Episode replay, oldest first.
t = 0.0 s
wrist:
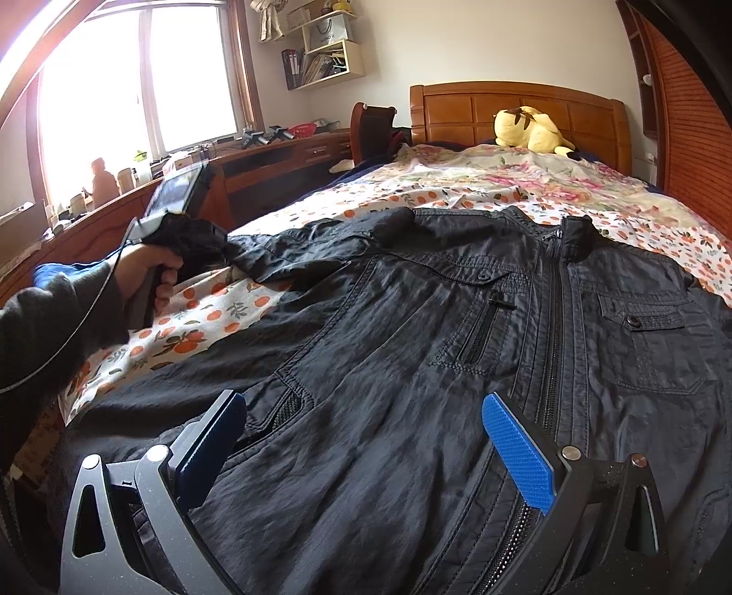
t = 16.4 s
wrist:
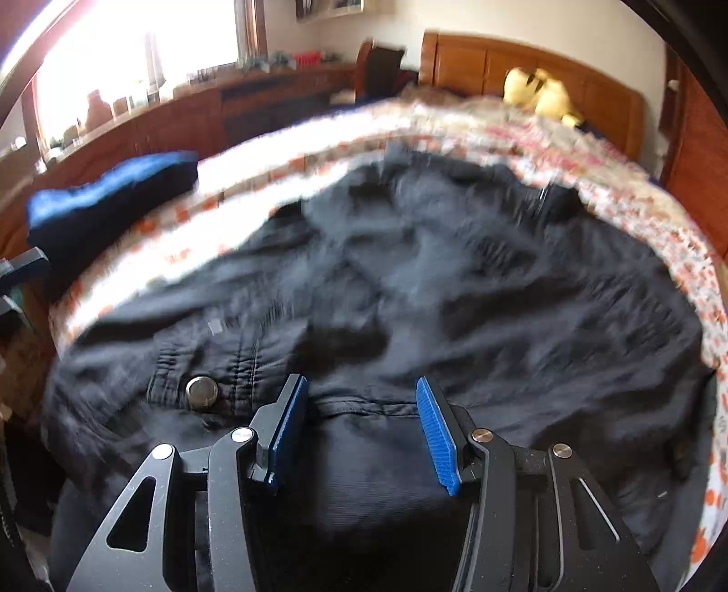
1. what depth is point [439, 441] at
0.08m
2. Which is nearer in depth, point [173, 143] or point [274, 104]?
point [173, 143]
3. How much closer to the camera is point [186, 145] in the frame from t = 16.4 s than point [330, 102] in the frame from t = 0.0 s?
0.94m
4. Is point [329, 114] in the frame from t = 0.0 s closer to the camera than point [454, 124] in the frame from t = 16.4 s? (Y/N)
N
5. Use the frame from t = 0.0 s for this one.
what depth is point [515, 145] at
1.15m
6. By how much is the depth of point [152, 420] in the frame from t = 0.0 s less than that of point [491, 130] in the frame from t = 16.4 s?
0.57m
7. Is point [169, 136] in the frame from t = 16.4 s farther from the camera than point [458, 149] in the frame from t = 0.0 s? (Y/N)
N
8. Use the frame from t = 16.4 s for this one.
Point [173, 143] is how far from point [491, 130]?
1.20m
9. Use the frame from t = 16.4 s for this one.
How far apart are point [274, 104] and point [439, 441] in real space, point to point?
1.58m
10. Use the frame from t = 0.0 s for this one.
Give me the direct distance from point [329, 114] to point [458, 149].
1.14m
